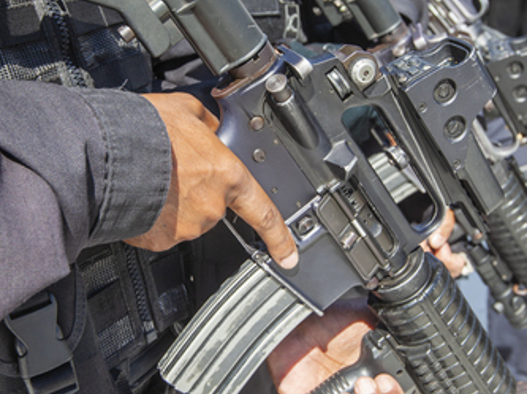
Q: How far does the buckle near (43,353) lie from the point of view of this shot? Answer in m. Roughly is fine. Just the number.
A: 0.64
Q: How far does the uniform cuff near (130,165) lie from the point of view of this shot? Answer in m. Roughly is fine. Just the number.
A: 0.59
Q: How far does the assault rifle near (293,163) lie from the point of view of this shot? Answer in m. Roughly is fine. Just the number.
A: 0.76
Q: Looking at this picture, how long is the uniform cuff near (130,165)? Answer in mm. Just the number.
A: 105
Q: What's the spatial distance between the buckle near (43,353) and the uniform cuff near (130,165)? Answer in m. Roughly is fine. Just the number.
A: 0.17
